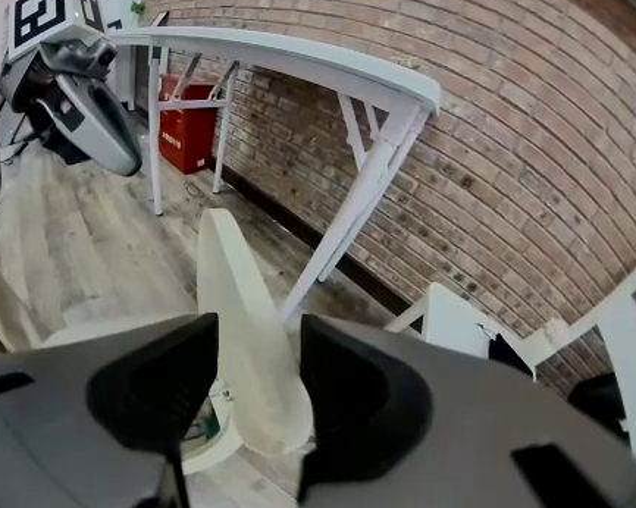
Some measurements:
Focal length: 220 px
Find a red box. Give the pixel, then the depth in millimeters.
(x=184, y=125), 856 millimetres
